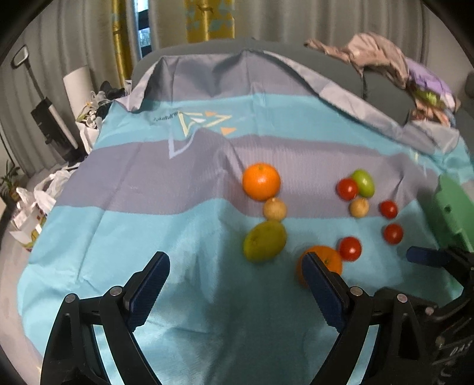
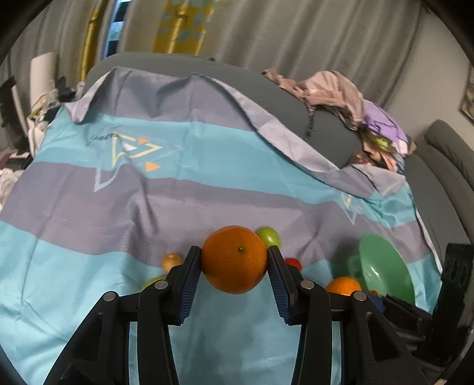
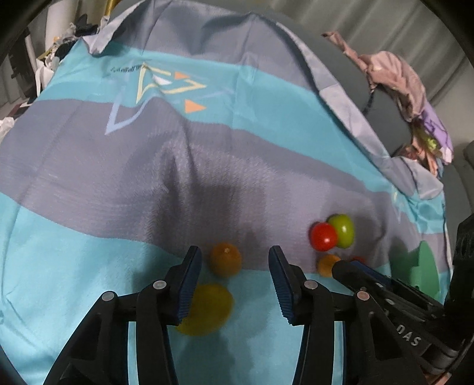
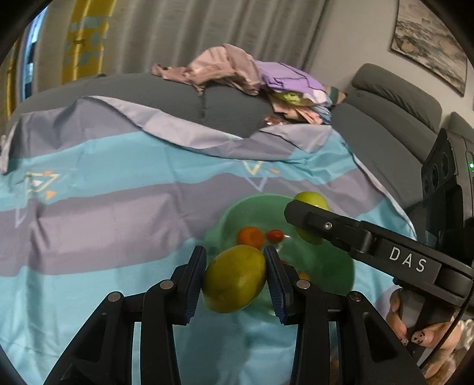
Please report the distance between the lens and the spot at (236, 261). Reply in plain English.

I'd estimate 9.8 cm.

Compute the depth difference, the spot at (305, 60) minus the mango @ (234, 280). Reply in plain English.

91.0 cm farther.

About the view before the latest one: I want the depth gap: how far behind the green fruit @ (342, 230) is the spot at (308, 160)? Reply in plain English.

Roughly 4.1 cm.

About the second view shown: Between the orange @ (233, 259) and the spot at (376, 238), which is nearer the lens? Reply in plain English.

I'd say the orange @ (233, 259).

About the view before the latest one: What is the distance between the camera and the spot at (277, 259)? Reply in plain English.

Estimated at 9.9 cm.

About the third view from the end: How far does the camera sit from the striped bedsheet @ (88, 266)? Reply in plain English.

About 16.4 cm from the camera.

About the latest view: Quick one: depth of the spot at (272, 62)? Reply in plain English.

Close to 59.6 cm.

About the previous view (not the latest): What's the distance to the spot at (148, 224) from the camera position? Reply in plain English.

The depth is 11.3 cm.

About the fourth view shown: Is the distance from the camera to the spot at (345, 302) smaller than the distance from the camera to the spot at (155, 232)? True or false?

True.

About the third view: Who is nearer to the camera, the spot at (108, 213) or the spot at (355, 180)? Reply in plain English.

I'd say the spot at (108, 213).

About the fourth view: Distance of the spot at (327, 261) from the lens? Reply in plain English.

Roughly 27.0 cm.

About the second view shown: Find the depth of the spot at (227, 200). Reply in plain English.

The depth is 28.8 cm.

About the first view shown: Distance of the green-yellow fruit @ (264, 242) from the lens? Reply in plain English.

15.3 cm or so.

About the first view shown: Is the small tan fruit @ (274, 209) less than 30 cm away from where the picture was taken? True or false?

True.

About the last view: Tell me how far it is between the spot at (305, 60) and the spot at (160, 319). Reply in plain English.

Close to 157.3 cm.

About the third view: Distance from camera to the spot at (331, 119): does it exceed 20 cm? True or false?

True.

